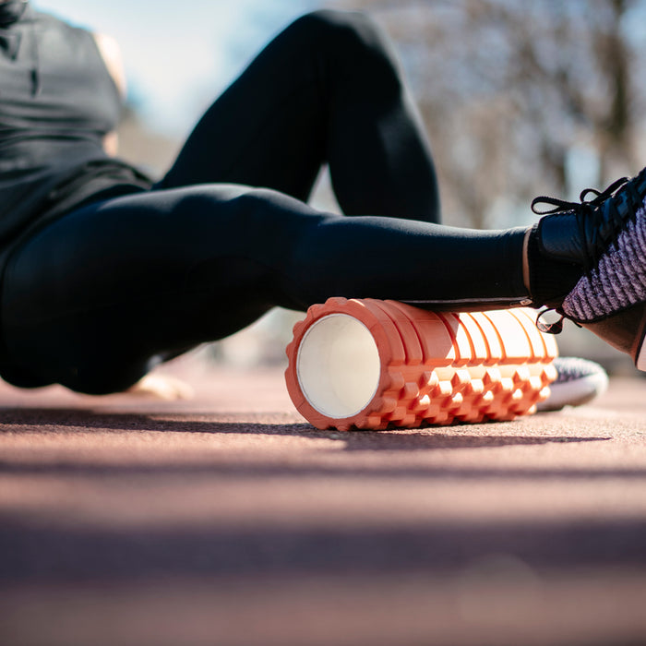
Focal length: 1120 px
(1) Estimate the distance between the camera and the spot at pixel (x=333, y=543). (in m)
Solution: 0.84
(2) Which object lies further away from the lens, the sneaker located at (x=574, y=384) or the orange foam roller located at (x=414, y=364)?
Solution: sneaker
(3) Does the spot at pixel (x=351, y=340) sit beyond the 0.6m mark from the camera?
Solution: Yep.
